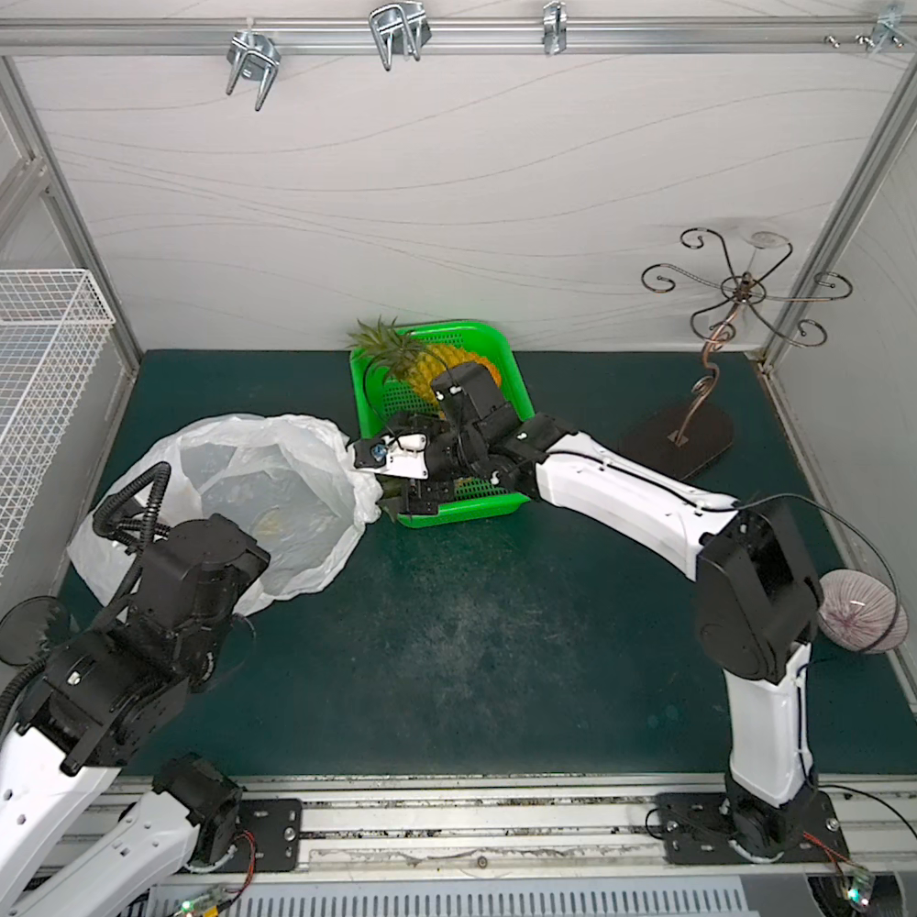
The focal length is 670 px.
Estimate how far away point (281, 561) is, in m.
0.930
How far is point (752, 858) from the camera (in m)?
0.732
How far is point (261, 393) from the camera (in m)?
1.186
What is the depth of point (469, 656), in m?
0.883
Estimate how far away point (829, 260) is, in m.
1.083
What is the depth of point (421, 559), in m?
0.979
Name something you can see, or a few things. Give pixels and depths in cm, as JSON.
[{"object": "white vented strip", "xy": [247, 906], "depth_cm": 71.1}, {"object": "bronze ornate hook stand", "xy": [697, 427], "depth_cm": 107.2}]
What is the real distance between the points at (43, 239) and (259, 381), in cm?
39.4
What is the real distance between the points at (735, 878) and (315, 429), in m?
0.685
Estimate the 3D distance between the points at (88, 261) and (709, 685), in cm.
109.9
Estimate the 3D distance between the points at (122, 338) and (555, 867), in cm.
103.9
